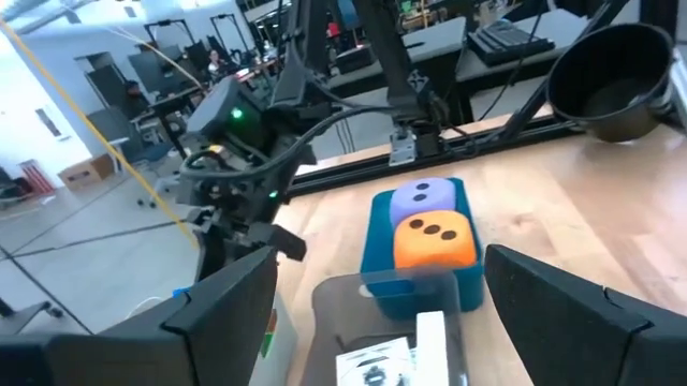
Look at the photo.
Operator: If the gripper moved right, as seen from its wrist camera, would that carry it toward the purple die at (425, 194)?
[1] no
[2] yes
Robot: 2
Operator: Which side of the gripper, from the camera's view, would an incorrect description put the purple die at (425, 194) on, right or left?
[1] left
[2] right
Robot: 1
